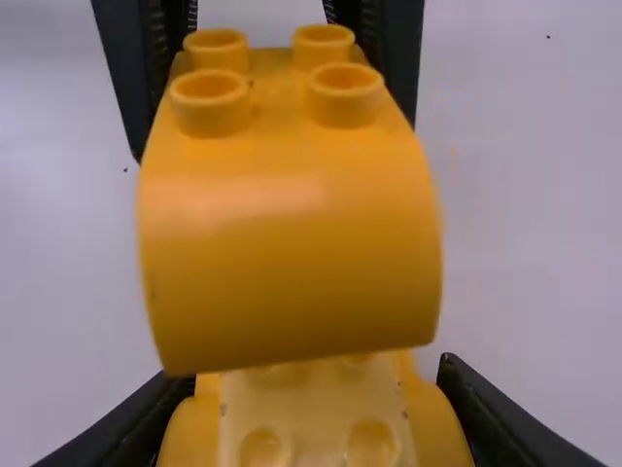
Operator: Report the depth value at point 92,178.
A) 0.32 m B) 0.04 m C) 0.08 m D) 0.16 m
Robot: D) 0.16 m
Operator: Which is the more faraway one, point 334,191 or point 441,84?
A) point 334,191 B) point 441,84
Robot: B) point 441,84
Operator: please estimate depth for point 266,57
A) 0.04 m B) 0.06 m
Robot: B) 0.06 m
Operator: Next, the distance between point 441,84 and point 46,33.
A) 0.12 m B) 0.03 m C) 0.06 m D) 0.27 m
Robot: D) 0.27 m
